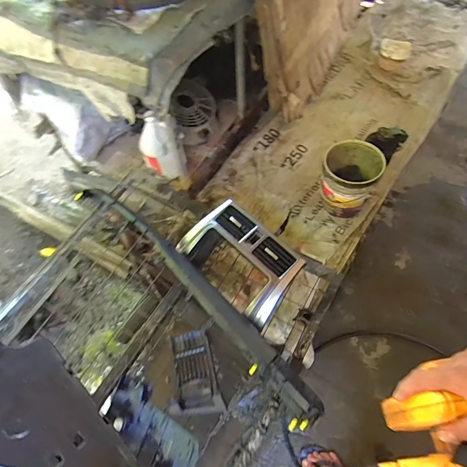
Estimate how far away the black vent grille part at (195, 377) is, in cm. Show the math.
Opposite edges: (195, 330), (200, 414)
Physical size ≈ 19.3 cm
Apparent size = √((200 − 195)² + (414 − 330)²) = 84 px
Focal length ≈ 350 px
Distance = focal length × physical size ÷ apparent size = 350 × 19.3 ÷ 84 = 80.4 cm
